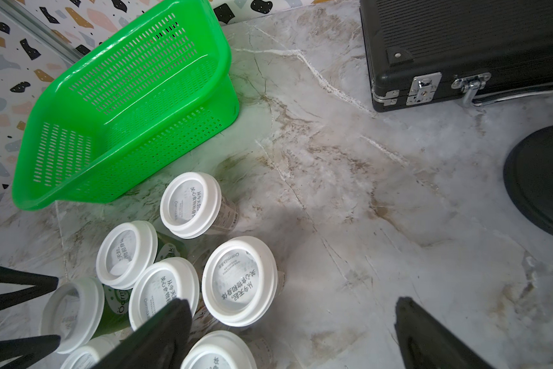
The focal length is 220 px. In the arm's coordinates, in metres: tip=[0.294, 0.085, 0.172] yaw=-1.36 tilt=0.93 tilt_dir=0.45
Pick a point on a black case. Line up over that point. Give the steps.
Black case: at (525, 40)
Where the gripper would land: (338, 299)
Error right in the image ≈ 0.200 m
Error up in the image ≈ 0.210 m
Image right, in the arm's axes = (cos(yaw), sin(yaw)) = (cos(-1.36), sin(-1.36)) = (0.209, -0.978)
Image up, in the arm's axes = (-sin(yaw), cos(yaw)) = (0.978, 0.209)
Move = error right × image right + error up × image up = 0.200 × (0.209, -0.978) + 0.210 × (0.978, 0.209) = (0.247, -0.152) m
Target = tip + move = (0.294, 0.085) + (0.247, -0.152) = (0.541, -0.067) m
Distance to move = √(0.247² + (-0.152)²) = 0.290 m
Lined up to begin with (within 0.02 m)? 0.290 ≥ 0.02, so no
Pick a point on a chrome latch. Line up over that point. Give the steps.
Chrome latch: at (424, 85)
Where the gripper would land: (338, 299)
Error right in the image ≈ 0.116 m
Error up in the image ≈ 0.199 m
Image right, in the arm's axes = (cos(yaw), sin(yaw)) = (cos(-1.36), sin(-1.36)) = (0.209, -0.978)
Image up, in the arm's axes = (-sin(yaw), cos(yaw)) = (0.978, 0.209)
Move = error right × image right + error up × image up = 0.116 × (0.209, -0.978) + 0.199 × (0.978, 0.209) = (0.219, -0.072) m
Target = tip + move = (0.294, 0.085) + (0.219, -0.072) = (0.513, 0.013) m
Distance to move = √(0.219² + (-0.072)²) = 0.231 m
Lined up to begin with (within 0.02 m)? 0.231 ≥ 0.02, so no
